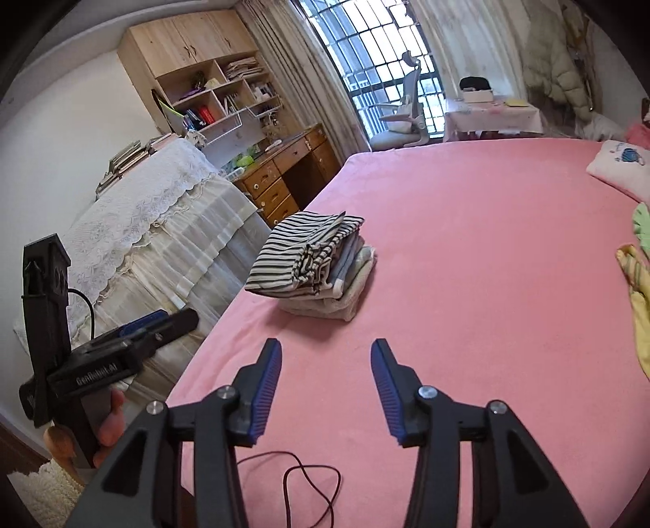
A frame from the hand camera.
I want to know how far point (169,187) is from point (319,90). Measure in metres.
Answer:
1.627 metres
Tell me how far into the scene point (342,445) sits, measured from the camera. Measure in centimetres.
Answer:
37.9 centimetres
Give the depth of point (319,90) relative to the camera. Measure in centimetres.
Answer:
179.2 centimetres
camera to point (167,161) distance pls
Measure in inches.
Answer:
42.7 inches
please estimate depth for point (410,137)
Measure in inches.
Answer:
61.5 inches
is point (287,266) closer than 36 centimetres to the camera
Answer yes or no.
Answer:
No
